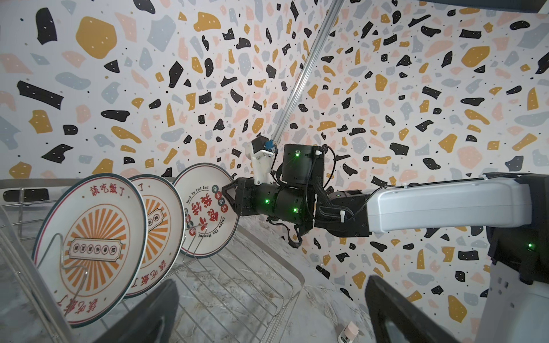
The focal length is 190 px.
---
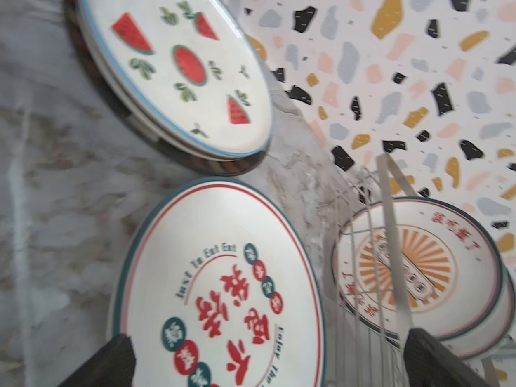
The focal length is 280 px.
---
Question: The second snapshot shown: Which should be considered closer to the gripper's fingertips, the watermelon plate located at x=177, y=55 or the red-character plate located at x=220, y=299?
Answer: the red-character plate

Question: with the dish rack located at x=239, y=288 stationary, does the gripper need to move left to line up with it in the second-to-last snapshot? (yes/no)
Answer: yes

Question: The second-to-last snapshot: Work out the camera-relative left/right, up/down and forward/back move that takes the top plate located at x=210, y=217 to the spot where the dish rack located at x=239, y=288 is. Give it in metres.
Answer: right: 0.067 meters, then down: 0.151 meters, then back: 0.004 meters

